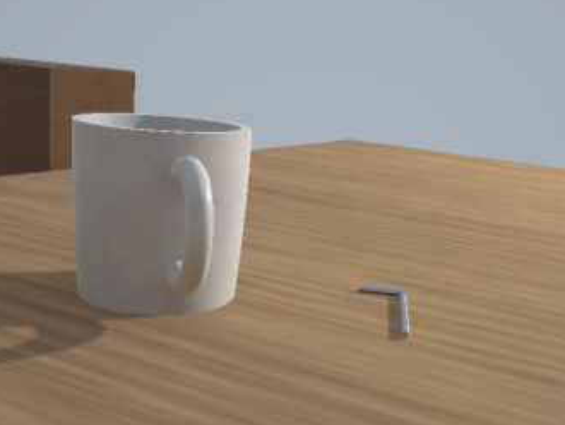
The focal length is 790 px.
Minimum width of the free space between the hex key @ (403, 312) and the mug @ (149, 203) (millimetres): 60mm
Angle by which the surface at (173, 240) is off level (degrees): 87°
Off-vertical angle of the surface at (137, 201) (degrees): 2°
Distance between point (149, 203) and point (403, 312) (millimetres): 119mm
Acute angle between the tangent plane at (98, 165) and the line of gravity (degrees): 1°
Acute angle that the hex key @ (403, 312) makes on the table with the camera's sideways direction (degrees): 83°
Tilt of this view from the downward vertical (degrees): 79°
